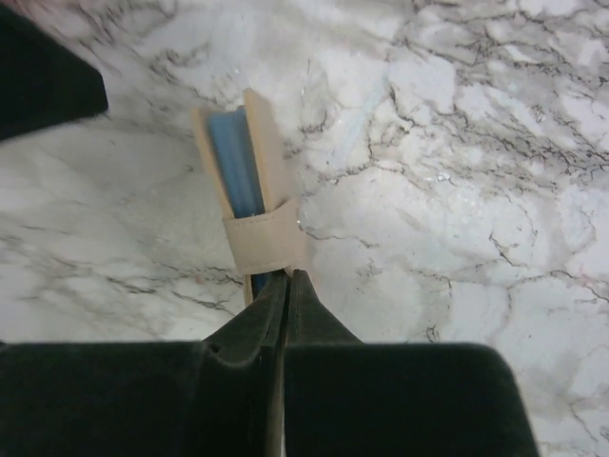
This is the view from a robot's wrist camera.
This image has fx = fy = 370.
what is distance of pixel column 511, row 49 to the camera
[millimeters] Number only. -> 218
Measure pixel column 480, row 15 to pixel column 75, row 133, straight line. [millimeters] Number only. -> 244
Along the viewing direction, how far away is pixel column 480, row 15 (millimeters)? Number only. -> 214
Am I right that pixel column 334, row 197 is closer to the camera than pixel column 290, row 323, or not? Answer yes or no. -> no
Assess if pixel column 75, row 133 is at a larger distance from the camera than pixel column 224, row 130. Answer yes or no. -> yes
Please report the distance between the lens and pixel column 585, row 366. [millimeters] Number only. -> 255
